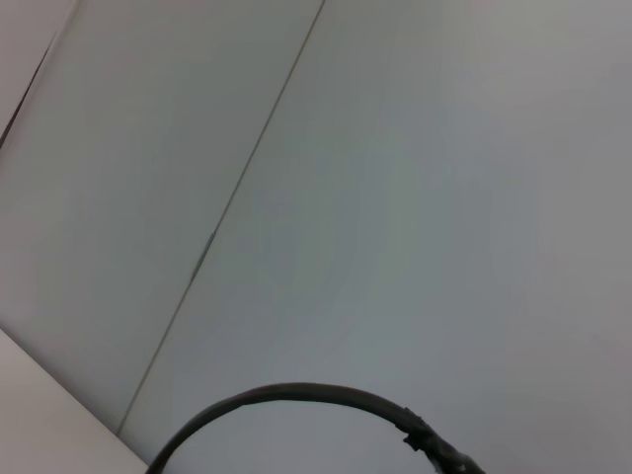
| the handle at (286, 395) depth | 0.472 meters. |
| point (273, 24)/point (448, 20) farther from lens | Point (273, 24). |
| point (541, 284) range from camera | 0.399 meters. |
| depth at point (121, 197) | 0.624 meters. |
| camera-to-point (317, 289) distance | 0.481 meters. |
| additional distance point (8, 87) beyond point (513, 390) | 0.340 meters. |
